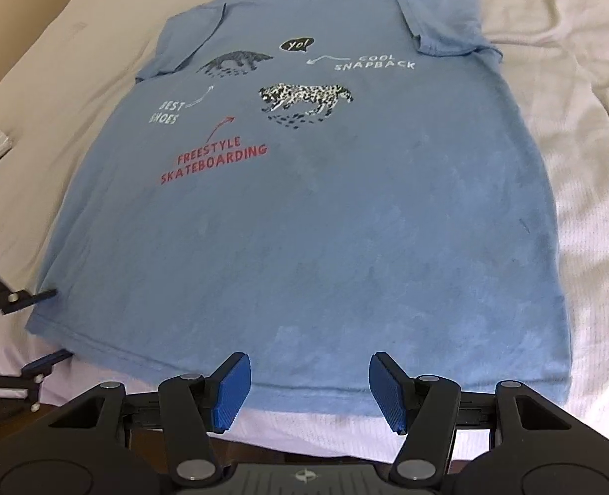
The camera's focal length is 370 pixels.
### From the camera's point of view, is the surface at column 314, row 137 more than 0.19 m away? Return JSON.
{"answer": true}

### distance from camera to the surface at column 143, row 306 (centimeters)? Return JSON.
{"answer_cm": 27.9}

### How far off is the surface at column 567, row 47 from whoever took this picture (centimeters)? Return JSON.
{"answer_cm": 31.8}

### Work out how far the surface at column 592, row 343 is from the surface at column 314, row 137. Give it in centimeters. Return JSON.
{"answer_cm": 26.4}

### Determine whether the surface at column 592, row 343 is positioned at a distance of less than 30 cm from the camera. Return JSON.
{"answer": true}

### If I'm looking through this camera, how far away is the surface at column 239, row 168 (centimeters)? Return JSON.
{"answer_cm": 30.3}

